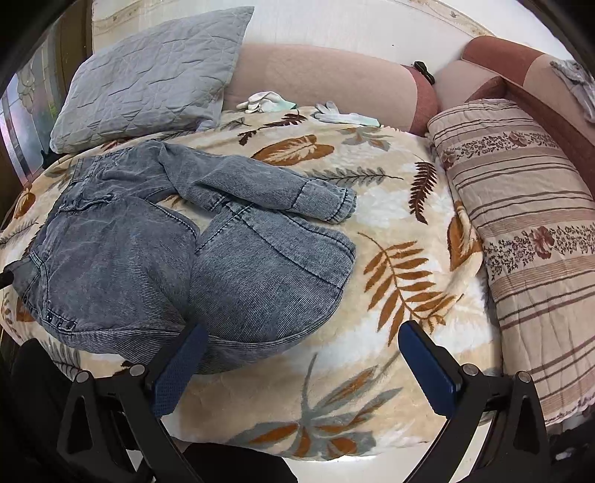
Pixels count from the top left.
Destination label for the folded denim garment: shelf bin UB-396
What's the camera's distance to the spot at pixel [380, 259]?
Seen from the camera, the spot at pixel [380, 259] lies at a depth of 26.9 cm.
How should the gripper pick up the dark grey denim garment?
Pinch a fold and lift gently
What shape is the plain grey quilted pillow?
Roughly rectangular
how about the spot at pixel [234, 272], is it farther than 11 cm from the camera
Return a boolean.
True
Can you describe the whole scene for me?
A dark grey denim garment lies crumpled on bedding with a leaf print. A grey quilted pillow and a striped floral pillow sit on either side, with pink and brown padded upholstery behind. Two white gloves rest near the back, and two gripper fingers with dark blue pads show at the front.
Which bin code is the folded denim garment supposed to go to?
UB-396
